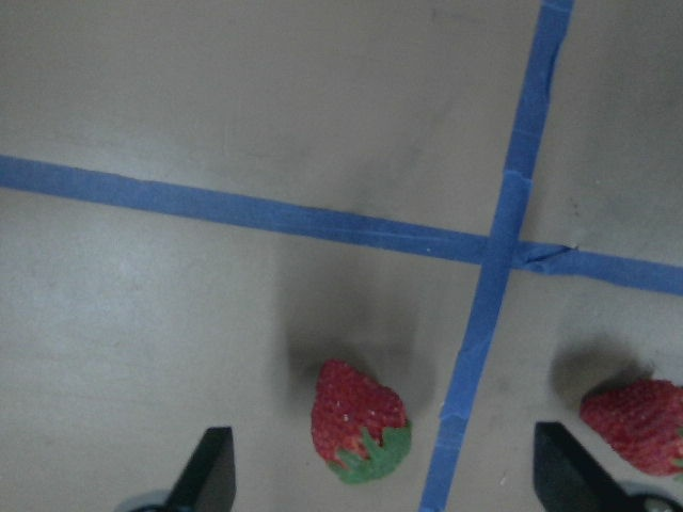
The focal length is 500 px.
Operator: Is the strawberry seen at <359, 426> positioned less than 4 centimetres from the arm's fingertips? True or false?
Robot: true
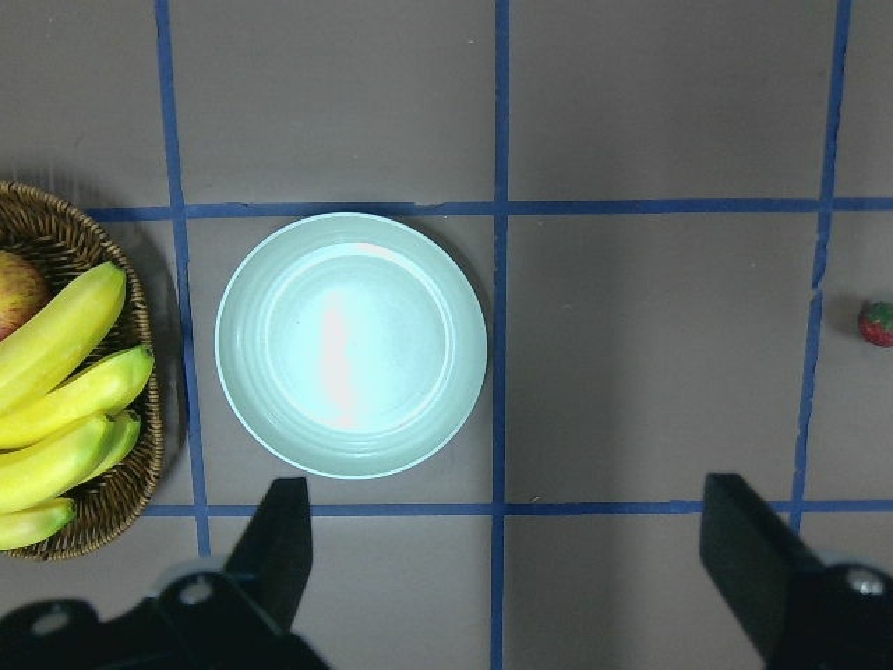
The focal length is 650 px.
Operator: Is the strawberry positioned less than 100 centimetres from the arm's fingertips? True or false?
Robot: true
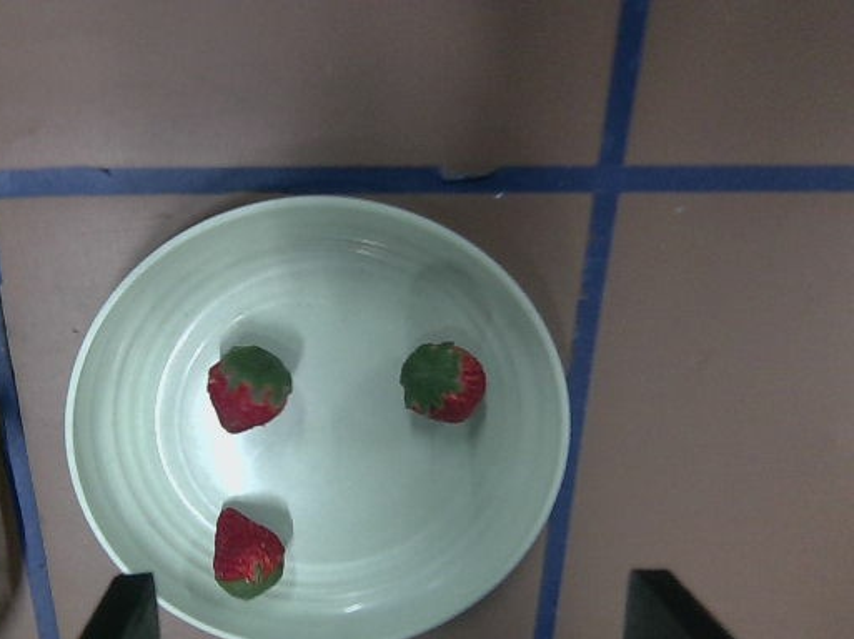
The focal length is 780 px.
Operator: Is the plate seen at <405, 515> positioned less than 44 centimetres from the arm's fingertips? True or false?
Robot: true
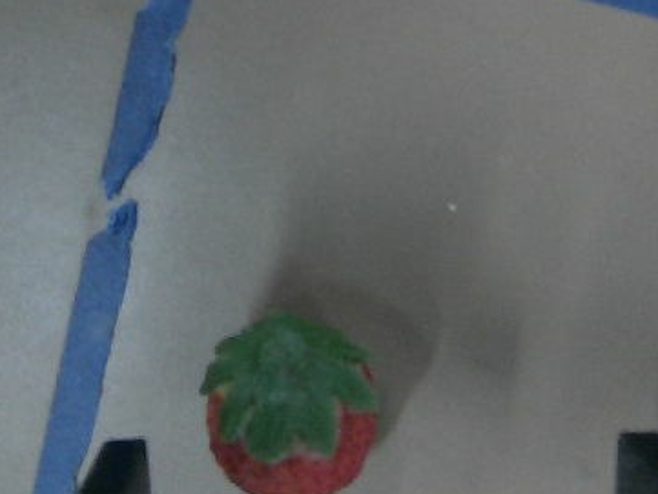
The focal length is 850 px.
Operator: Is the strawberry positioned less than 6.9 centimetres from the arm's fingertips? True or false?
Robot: true
